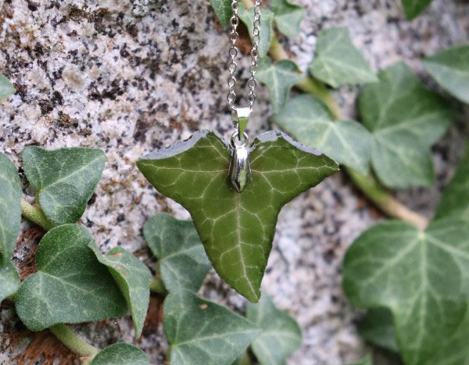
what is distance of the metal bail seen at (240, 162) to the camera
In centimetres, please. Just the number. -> 17.1
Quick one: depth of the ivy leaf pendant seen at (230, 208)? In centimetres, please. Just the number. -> 17.6
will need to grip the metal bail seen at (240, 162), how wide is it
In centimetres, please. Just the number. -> 0.4
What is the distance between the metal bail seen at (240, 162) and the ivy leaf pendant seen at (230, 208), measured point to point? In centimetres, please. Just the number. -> 1.1
